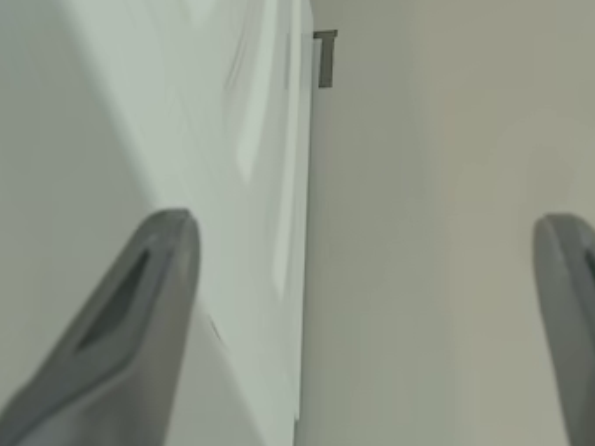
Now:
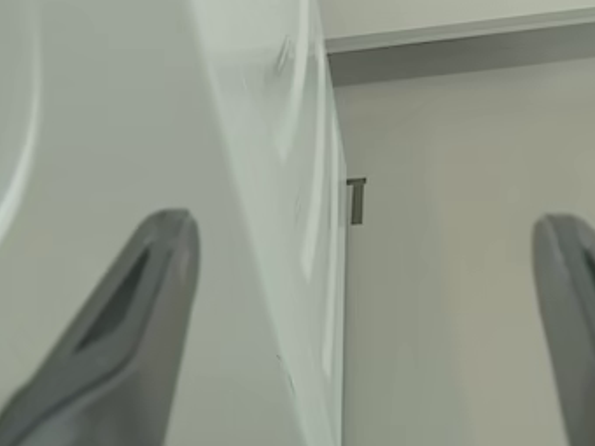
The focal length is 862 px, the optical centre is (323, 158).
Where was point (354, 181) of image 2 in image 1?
[322, 33]
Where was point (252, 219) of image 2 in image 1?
[135, 119]
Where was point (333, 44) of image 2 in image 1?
out of view
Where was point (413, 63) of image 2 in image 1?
out of view
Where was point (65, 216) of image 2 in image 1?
out of view
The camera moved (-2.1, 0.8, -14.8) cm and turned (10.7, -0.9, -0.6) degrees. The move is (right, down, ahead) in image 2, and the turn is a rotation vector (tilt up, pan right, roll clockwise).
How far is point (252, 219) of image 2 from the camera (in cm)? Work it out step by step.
Same point in image 1: (135, 119)
Lens distortion: small
Corrected for the turn = (135, 119) rotated by (-10.7, 0.9, 0.6) degrees = (147, 279)
Disparity in x = 147 - 252 = -105 px
Pixels from centre = 147 - 323 = -176 px
Depth = (focal length * move right - pixels from centre * move ahead) / disparity = (862 * (-2.1) - (-176) * (-14.8)) / (-105) = (-1810.2 - 2604.8) / (-105) = -4415 / (-105) = 42.0 cm
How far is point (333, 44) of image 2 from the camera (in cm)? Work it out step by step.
Same point in image 1: out of view, so can't triangulate
Depth by eye ~ 107.6 cm
